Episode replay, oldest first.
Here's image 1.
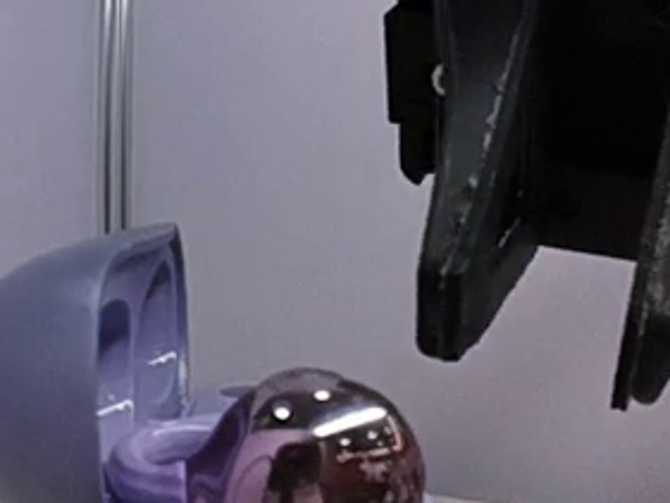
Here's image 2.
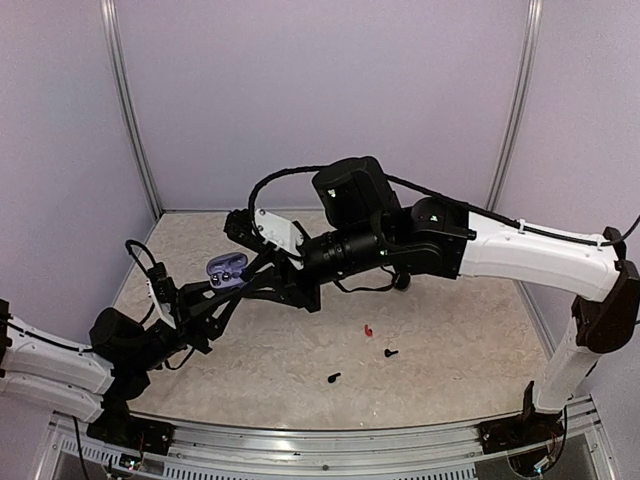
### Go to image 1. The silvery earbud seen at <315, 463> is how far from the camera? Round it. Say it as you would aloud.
six centimetres

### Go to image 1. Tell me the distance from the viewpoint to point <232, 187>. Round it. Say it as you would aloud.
ninety-five centimetres

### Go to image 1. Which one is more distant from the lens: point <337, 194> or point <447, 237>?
point <337, 194>

